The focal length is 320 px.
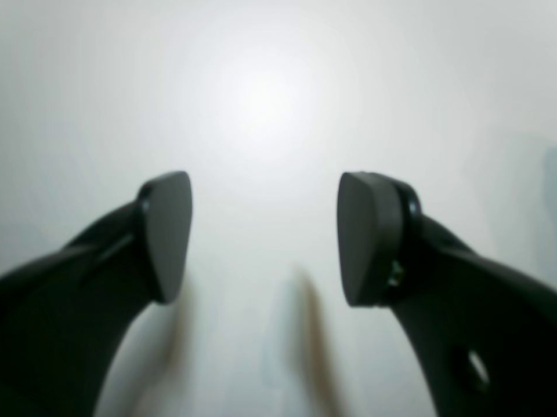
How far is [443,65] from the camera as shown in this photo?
20.2cm

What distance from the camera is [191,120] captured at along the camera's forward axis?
17.9cm

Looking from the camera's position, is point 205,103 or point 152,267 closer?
point 152,267

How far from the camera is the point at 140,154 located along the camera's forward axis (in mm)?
171

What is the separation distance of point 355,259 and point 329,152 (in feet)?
0.340

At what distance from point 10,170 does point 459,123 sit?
25.4 centimetres

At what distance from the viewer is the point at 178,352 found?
0.148m

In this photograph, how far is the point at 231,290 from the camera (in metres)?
0.158

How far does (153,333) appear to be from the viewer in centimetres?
15.0

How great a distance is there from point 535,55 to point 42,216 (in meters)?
0.314

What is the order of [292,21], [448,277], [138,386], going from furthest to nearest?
[292,21] > [138,386] > [448,277]

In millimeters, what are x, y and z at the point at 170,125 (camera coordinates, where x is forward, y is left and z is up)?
(177, 61, 47)

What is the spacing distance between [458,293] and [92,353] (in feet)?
0.256

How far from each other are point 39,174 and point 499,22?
301 millimetres

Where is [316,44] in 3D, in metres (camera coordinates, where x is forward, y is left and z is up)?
(0.198, -0.023, 0.103)

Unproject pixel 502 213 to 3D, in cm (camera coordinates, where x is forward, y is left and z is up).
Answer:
(17.9, -12.5, -0.3)

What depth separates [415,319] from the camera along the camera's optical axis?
0.080 metres

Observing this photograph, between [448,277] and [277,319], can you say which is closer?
[448,277]

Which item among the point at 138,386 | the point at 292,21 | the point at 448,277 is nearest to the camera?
the point at 448,277

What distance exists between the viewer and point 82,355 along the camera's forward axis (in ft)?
0.205

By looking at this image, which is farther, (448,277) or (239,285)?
(239,285)

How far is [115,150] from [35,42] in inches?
3.45

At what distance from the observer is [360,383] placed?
0.152m
